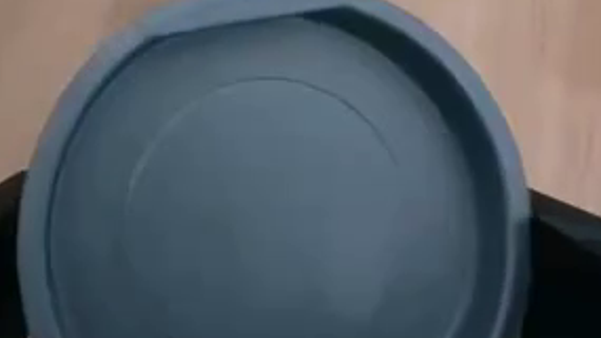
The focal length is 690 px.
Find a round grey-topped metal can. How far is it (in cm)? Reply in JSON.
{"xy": [270, 237], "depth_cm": 8.7}
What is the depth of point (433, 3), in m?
0.178
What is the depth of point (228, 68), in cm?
8.8
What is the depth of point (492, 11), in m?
0.180
